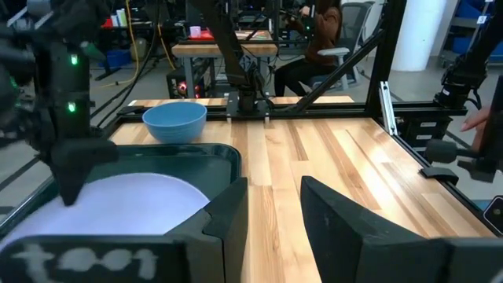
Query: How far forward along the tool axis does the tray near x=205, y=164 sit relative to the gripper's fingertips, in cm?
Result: 39.4 centimeters
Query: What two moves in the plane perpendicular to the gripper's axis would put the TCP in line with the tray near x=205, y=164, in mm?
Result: left: 112 millimeters, down: 169 millimeters
